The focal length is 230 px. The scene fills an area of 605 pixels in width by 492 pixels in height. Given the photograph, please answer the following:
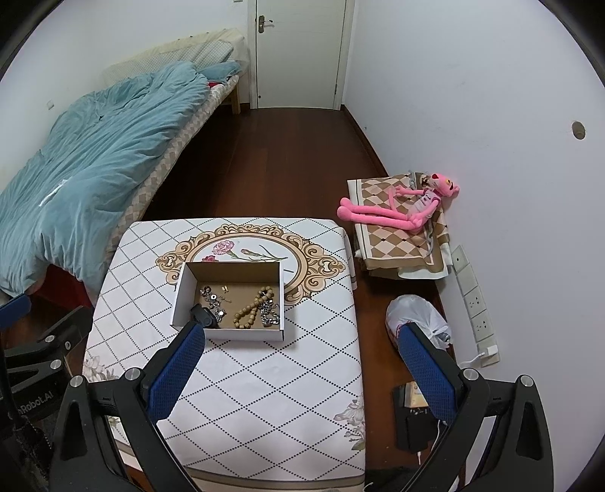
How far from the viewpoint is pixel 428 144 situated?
828mm

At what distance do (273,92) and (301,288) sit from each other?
224.9cm

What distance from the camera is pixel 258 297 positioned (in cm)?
41.6

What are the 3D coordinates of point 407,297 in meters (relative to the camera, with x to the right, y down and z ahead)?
(0.408, 0.154, 0.820)

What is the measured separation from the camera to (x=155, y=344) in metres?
0.352

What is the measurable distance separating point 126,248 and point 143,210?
0.205 metres

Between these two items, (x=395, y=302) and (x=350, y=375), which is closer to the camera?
(x=350, y=375)

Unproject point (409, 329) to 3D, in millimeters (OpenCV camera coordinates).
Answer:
(51, 34, 98)

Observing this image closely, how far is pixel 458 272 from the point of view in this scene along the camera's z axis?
0.718m

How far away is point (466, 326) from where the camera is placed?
0.655 meters

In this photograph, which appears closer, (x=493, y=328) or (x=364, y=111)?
(x=493, y=328)

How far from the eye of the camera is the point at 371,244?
0.811 meters

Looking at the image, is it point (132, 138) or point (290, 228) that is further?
point (132, 138)

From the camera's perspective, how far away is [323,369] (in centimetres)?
35.6

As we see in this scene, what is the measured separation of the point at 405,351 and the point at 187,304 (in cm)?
37.9

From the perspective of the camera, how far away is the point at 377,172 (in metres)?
1.429

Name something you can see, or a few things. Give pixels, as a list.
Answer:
- door (301, 53)

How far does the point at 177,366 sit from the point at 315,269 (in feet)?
1.303
